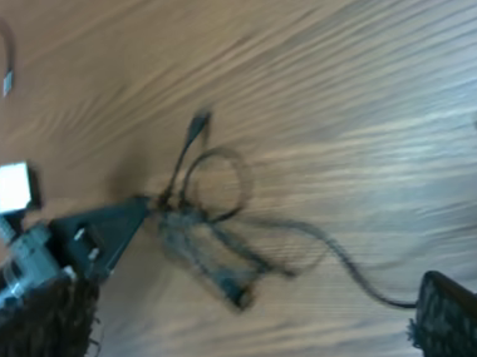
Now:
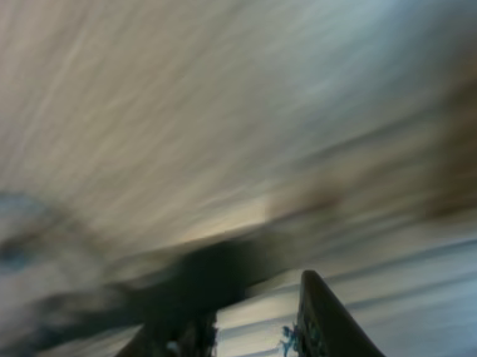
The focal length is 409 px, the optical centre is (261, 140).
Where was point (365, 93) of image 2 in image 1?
[351, 127]
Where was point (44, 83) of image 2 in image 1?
[242, 79]
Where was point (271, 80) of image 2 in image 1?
[327, 113]
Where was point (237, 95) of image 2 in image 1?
[314, 113]
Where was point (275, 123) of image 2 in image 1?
[322, 126]
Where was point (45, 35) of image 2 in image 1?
[252, 64]
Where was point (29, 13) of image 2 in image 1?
[249, 54]
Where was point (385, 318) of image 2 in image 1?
[331, 196]
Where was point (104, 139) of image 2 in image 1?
[257, 108]
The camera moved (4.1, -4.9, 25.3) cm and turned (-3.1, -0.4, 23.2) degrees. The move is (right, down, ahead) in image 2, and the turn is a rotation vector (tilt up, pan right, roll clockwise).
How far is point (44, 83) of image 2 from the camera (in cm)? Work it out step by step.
Same point in image 1: (242, 79)
Lens distortion: small
Without the rotation = (242, 79) rotated by (3.1, 0.4, -23.2) degrees = (218, 69)
Shift in x = 218 - 44 = 174 px
Pixels from centre = 218 - 261 = -43 px
Depth = (focal length * move right - pixels from centre * move ahead) / shift = (409 * 4.1 - (-43) * 25.3) / 174 = (1676.9 - (-1087.9)) / 174 = 2764.8 / 174 = 15.9 cm
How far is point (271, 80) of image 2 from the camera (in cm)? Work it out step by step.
Same point in image 1: (327, 113)
Lens distortion: small
Without the rotation = (327, 113) rotated by (3.1, 0.4, -23.2) degrees = (310, 67)
Shift in x = 310 - 271 = 39 px
Pixels from centre = 310 - 261 = 49 px
Depth = (focal length * move right - pixels from centre * move ahead) / shift = (409 * 4.1 - 49 * 25.3) / 39 = (1676.9 - 1239.7) / 39 = 437.2 / 39 = 11.2 cm
